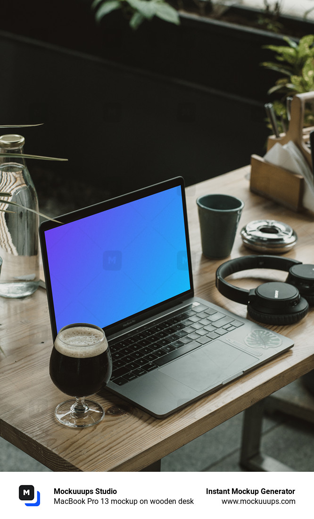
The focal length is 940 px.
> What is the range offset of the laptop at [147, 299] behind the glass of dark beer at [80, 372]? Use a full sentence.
Along the optical axis, the laptop at [147, 299] is offset behind the glass of dark beer at [80, 372] by 0.25 meters.
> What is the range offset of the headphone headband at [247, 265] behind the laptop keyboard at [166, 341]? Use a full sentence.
Along the optical axis, the headphone headband at [247, 265] is offset behind the laptop keyboard at [166, 341] by 0.26 meters.
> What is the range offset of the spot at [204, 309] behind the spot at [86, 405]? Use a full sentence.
Along the optical axis, the spot at [204, 309] is offset behind the spot at [86, 405] by 0.24 meters.
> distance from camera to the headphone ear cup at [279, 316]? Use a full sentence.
The headphone ear cup at [279, 316] is at a depth of 1.55 meters.
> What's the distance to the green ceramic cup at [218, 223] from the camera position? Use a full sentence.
The estimated depth of the green ceramic cup at [218, 223] from the camera is 1.76 meters.
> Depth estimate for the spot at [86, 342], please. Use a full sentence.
The spot at [86, 342] has a depth from the camera of 1.30 meters.
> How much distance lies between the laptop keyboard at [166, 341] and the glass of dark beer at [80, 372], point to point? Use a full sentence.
The distance of the laptop keyboard at [166, 341] from the glass of dark beer at [80, 372] is about 0.24 meters.
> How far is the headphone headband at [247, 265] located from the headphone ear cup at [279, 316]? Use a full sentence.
Taking depth into account, the headphone headband at [247, 265] and the headphone ear cup at [279, 316] are 0.22 meters apart.
